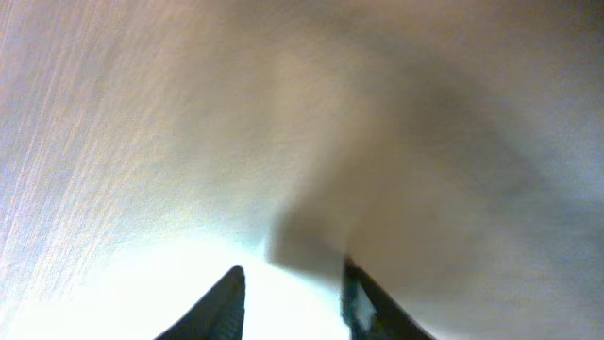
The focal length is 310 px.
How far does the camera sit from the spot at pixel (555, 88) in millimetres? Leave out the unit.
Answer: 76
Is the spot at pixel (130, 54) or the spot at pixel (64, 256) the nearer one?
Answer: spot at pixel (130, 54)
Checking: how far is the spot at pixel (75, 25) from my camera right now in millimetres? Leave out the unit.
Answer: 125
depth of the spot at pixel (307, 210)
Measure in millimetres. Leave out the unit.
Answer: 99
